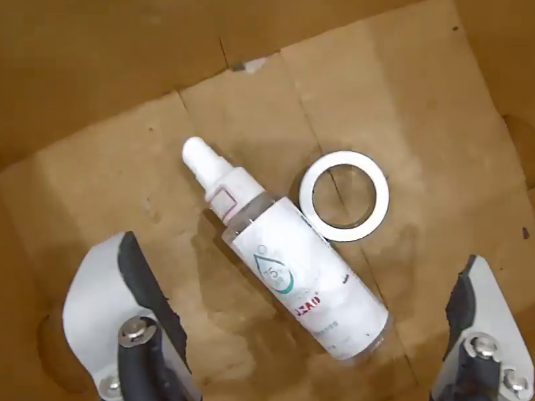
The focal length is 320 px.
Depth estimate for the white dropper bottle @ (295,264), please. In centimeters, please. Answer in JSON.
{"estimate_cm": 14.9}
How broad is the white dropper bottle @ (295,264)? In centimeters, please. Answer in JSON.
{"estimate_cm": 3.8}
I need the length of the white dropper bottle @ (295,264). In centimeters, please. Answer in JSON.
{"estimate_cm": 14.1}
